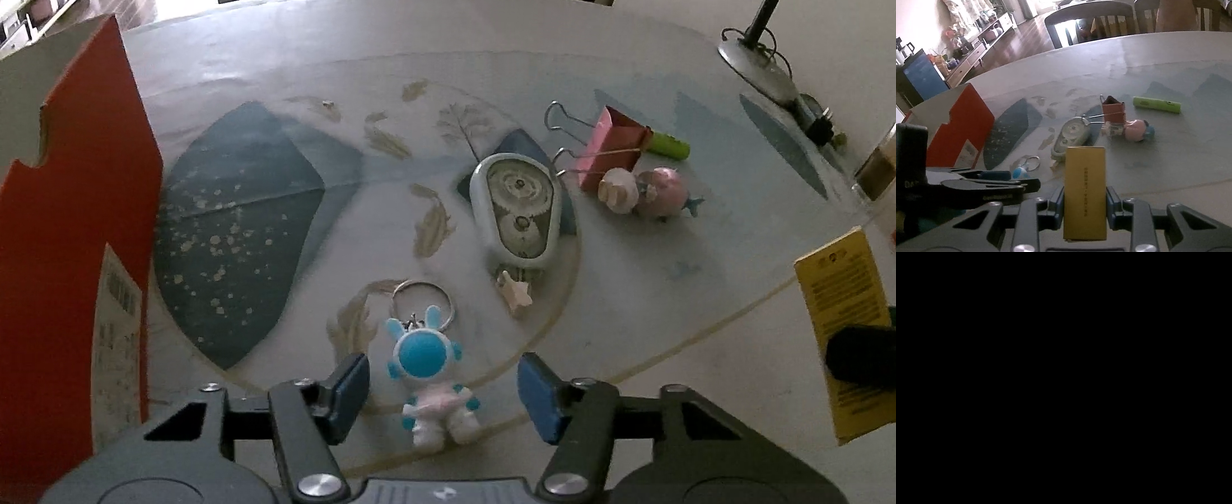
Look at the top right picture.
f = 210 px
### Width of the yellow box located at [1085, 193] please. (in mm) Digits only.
26

